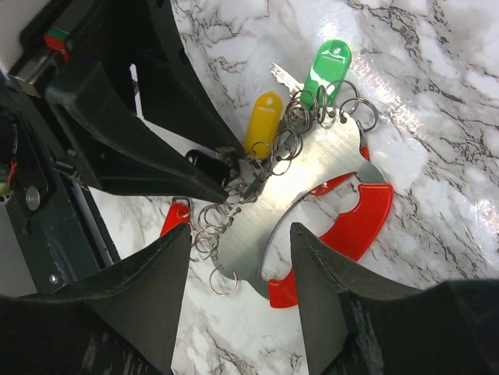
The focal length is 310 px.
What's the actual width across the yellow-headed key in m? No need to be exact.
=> 0.02 meters.
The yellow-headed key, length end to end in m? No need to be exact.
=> 0.04 meters.
